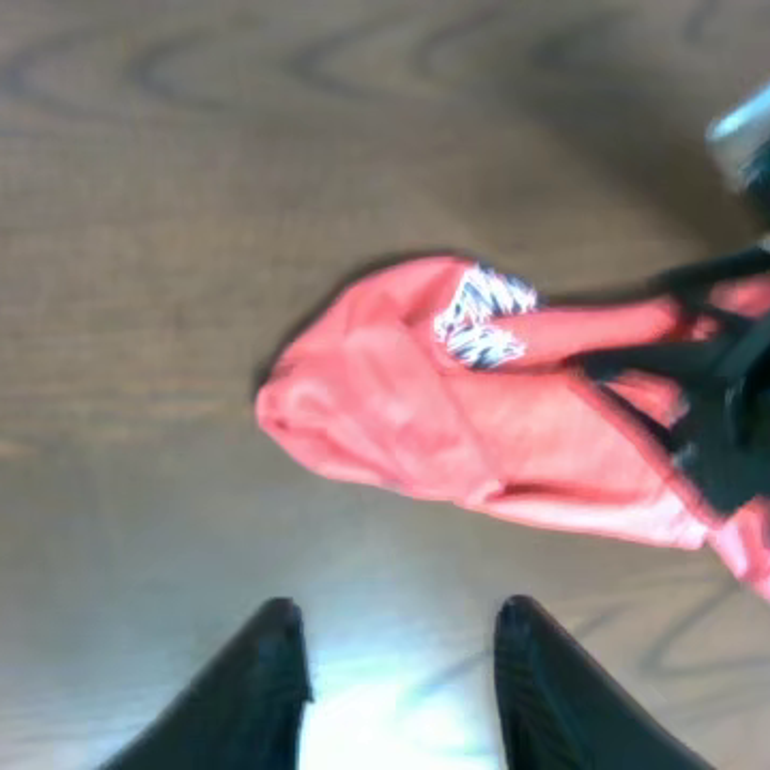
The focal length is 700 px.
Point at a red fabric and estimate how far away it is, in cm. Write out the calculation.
Position in the image: (503, 439)
Edges: (517, 520), (576, 308)
Size in pixels = sqrt((576 - 517)**2 + (520 - 308)**2) = 220 px
Physical size ~ 16.1 cm
Depth = focal length * physical size / size in pixels = 700 * 16.1 / 220 = 51.2 cm
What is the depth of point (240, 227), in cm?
48.2
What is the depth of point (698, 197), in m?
0.558
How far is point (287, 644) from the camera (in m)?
0.082
